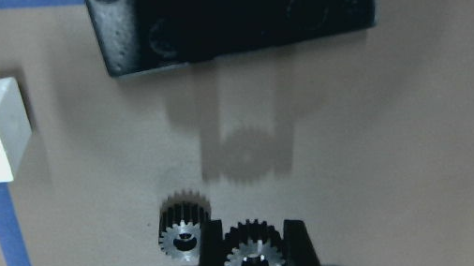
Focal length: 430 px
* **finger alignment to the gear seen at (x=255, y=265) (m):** right by 0.000, down by 0.002
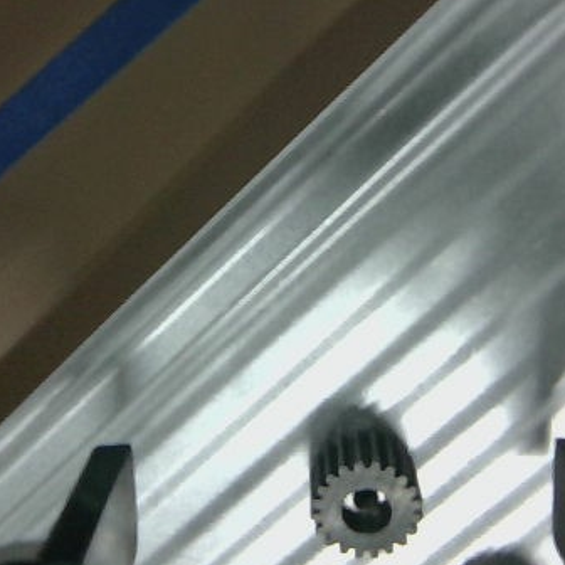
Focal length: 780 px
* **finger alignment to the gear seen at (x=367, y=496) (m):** right by 0.005, down by 0.004
